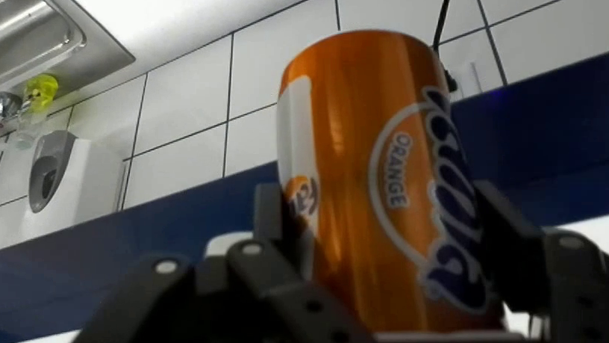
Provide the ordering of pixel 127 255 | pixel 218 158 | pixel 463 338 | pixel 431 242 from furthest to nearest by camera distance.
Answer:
1. pixel 218 158
2. pixel 127 255
3. pixel 431 242
4. pixel 463 338

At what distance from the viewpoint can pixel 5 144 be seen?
112.5 cm

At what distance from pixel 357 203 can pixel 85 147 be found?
2.705 feet

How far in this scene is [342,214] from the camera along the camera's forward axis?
135mm

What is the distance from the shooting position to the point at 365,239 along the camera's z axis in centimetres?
13.1

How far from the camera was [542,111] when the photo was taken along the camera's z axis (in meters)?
0.245

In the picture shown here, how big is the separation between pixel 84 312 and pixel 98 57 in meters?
0.802

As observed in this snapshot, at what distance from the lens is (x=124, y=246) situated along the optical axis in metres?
0.312

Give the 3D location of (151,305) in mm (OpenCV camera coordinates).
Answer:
(-29, 25, 103)

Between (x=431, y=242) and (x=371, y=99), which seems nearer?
(x=431, y=242)

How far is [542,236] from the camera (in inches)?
5.24

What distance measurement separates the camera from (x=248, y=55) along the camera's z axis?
35.76 inches

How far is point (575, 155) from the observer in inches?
9.06

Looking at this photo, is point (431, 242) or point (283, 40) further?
point (283, 40)

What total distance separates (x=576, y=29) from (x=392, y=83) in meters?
0.582

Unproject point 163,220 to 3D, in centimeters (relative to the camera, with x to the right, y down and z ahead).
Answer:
(-8.1, 2.8, 31.0)

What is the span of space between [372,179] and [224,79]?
80.0cm
